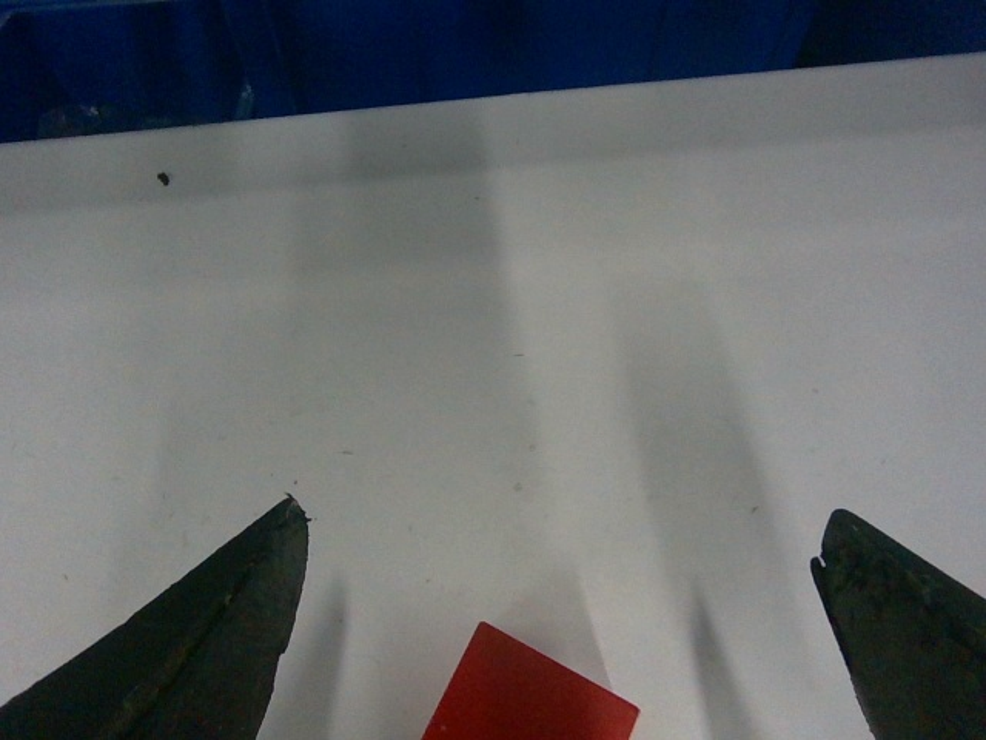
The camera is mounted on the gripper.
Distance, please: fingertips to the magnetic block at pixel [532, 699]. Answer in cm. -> 3.6 cm
